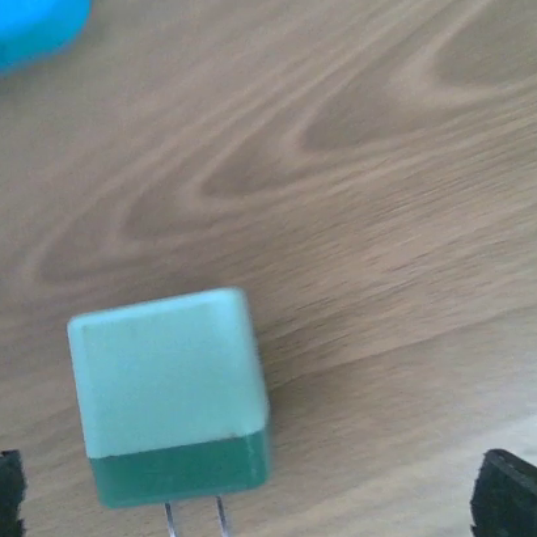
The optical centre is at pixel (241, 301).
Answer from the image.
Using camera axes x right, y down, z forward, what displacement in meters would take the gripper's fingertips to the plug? [-0.016, -0.017, 0.015]
